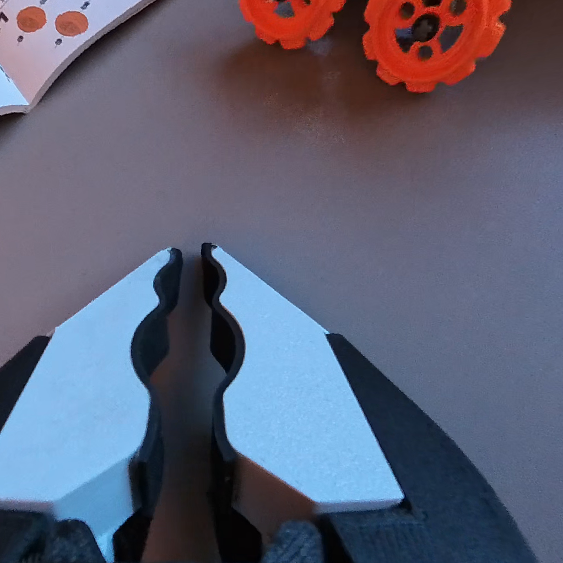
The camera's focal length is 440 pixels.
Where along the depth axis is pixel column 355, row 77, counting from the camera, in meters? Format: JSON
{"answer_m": 0.169}
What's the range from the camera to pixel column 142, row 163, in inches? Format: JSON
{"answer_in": 6.5}
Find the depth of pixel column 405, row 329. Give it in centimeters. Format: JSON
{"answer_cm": 14.4}
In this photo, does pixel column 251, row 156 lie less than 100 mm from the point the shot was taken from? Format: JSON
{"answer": false}
